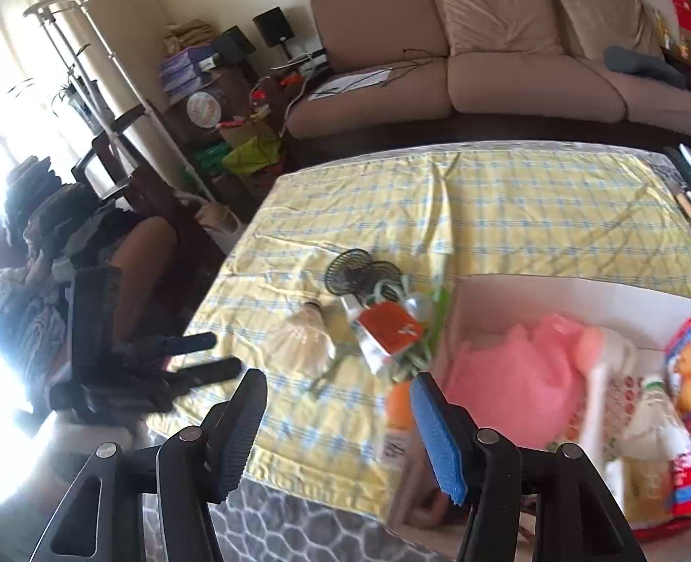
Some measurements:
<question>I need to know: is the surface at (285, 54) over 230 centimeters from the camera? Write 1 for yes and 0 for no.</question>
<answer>0</answer>
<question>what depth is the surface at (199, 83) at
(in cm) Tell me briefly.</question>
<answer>From the viewpoint of this photo, the surface at (199, 83) is 130.5 centimeters away.</answer>
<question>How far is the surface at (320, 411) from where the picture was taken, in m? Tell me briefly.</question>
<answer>Along the camera's viewing axis, the surface at (320, 411) is 0.274 meters out.</answer>
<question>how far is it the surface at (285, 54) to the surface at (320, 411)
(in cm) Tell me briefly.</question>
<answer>distance from the surface at (285, 54) to the surface at (320, 411) is roughly 181.9 centimeters</answer>
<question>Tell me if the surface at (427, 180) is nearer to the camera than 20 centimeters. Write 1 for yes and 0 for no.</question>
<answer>0</answer>
